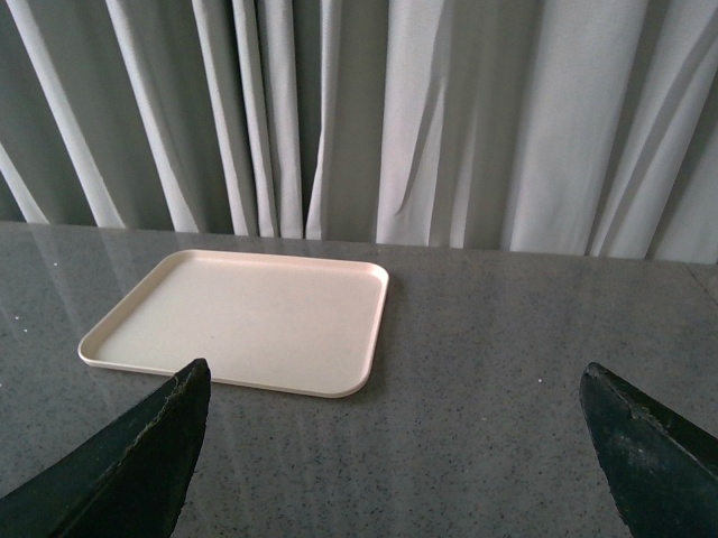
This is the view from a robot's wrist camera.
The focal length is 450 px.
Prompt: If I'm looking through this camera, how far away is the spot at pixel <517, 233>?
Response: Around 61.5 centimeters

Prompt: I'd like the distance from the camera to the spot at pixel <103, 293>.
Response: Around 56.3 centimeters

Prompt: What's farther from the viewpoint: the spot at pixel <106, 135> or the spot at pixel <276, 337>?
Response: The spot at pixel <106, 135>

